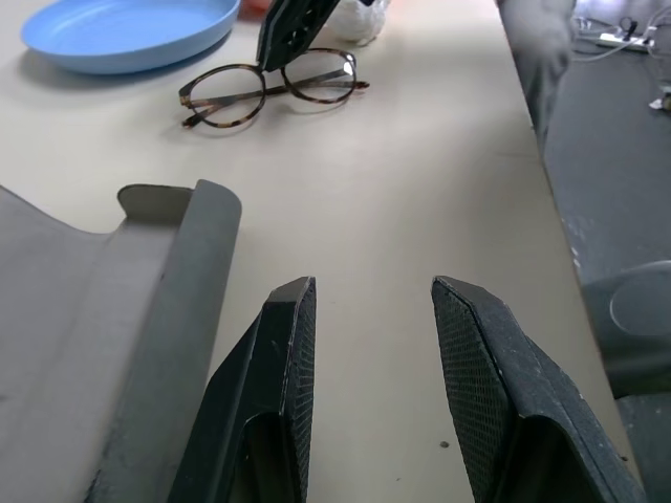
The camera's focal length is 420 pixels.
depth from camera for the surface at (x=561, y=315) 6.5 in
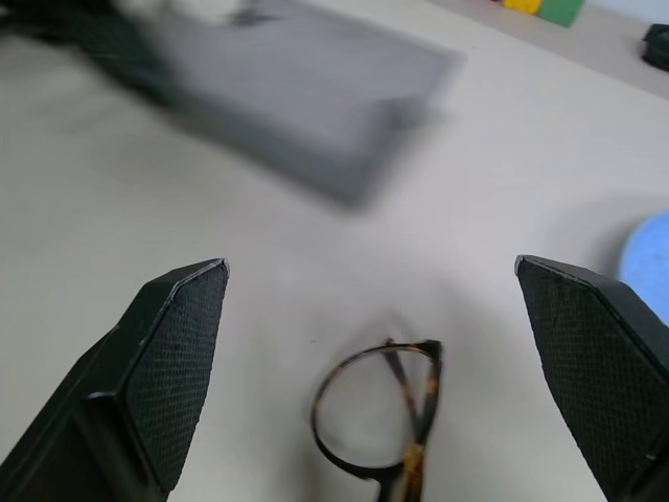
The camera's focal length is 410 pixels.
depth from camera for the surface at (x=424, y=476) 5.7 in
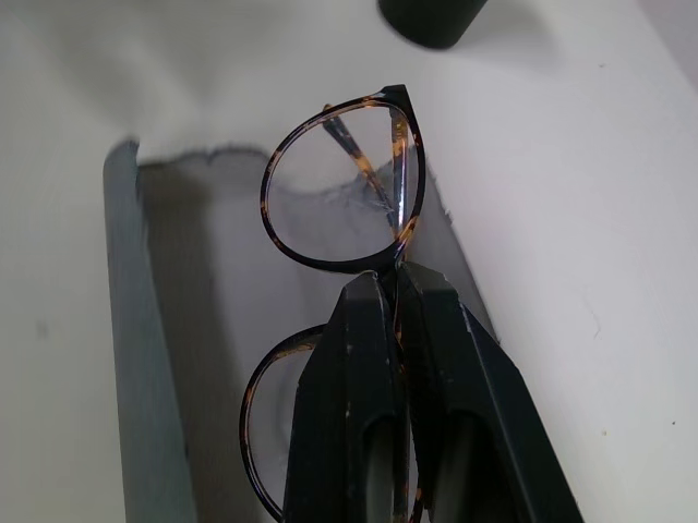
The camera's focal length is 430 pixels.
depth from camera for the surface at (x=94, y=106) 7.0 in
